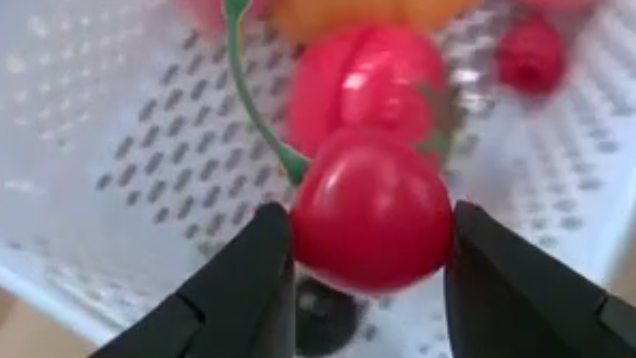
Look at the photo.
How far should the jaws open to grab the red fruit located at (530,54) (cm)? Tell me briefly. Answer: Something like 2.3 centimetres.
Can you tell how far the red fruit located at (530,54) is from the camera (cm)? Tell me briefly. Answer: Maybe 23.0 centimetres.
